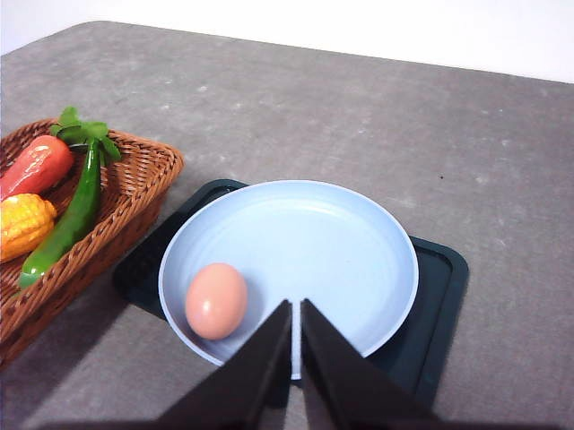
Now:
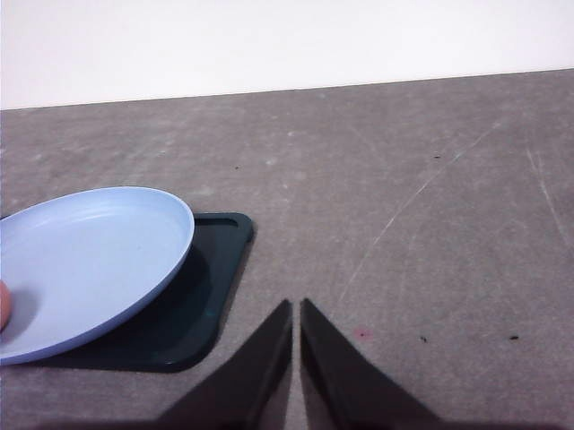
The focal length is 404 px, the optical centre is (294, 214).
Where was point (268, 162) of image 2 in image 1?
[479, 179]
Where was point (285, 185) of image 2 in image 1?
[501, 220]
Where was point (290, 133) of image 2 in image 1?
[504, 142]
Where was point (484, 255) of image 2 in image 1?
out of view
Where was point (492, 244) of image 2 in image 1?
out of view
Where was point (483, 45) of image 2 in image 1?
out of view
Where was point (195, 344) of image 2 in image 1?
hidden
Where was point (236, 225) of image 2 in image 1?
[449, 265]
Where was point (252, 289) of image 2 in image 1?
[467, 356]
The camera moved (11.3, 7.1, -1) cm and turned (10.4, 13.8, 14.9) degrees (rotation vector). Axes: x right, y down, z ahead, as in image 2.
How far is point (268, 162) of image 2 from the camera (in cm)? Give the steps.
Match in image 1: (479, 179)
Lens distortion: small
Without the rotation = (479, 179) rotated by (-10.4, -13.8, -14.9) degrees = (366, 221)
Disparity in x = 366 − 268 = 98 px
Pixels from centre = 366 − 294 = 72 px
Depth = (focal length × move right − pixels from centre × move ahead) / disparity = (404 × 11.3 − 72 × (-1)) / 98 = (4565.2 − (-72)) / 98 = 4637.2 / 98 = 47.3 cm
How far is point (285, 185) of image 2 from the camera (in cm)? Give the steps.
Match in image 1: (501, 220)
Lens distortion: small
Without the rotation = (501, 220) rotated by (-10.4, -13.8, -14.9) degrees = (396, 252)
Disparity in x = 396 − 285 = 111 px
Pixels from centre = 396 − 294 = 102 px
Depth = (focal length × move right − pixels from centre × move ahead) / disparity = (404 × 11.3 − 102 × (-1)) / 111 = (4565.2 − (-102)) / 111 = 4667.2 / 111 = 42.0 cm
